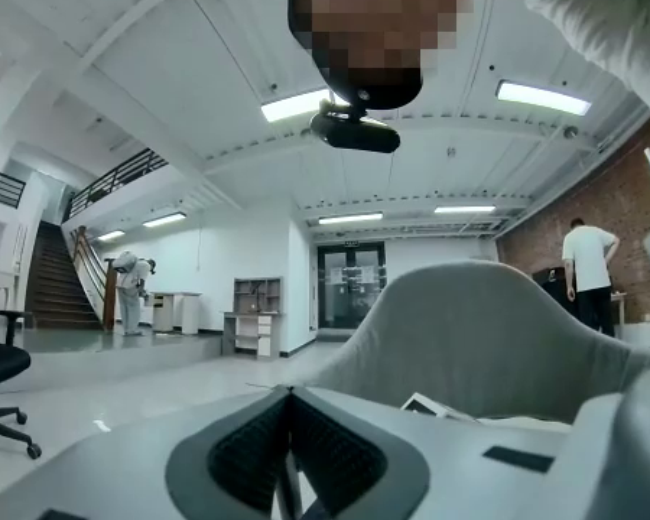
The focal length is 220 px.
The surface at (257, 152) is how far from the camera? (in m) 2.583
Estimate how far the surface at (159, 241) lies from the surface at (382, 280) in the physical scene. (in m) 5.297
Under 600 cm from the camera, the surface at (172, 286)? Yes
